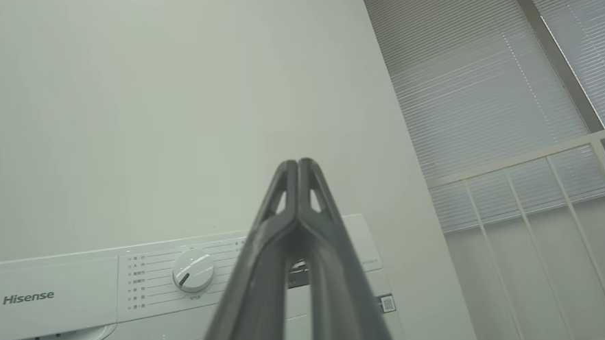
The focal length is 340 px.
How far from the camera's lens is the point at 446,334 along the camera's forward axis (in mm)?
1220

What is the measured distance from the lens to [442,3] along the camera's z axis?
85.96 inches

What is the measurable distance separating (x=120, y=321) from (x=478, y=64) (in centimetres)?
228.9

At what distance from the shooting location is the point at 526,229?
1834 mm

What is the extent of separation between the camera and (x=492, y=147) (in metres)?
2.015

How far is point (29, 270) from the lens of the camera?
41.8cm

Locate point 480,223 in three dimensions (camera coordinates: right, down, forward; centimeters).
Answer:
(99.9, 30.0, 190.8)

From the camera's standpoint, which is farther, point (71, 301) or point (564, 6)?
point (564, 6)

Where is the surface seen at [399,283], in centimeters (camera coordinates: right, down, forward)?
(33.6, 39.6, 119.9)

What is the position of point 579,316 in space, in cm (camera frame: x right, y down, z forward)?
(135.7, 72.2, 164.0)

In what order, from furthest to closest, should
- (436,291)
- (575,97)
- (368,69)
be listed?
(575,97)
(368,69)
(436,291)

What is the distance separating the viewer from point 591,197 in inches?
67.91

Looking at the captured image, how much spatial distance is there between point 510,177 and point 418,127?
2.001ft

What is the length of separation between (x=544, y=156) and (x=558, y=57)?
24.87 inches

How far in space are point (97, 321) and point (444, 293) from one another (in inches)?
46.99

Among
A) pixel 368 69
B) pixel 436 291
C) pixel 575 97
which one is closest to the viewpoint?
pixel 436 291

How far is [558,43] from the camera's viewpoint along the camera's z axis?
1904mm

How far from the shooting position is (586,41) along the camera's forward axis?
1.843m

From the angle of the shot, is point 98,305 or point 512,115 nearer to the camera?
point 98,305

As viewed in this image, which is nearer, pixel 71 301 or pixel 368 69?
pixel 71 301

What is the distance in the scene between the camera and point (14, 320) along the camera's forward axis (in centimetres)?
39.0

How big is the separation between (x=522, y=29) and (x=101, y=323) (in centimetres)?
246.9

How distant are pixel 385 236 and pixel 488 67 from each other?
1.483 meters
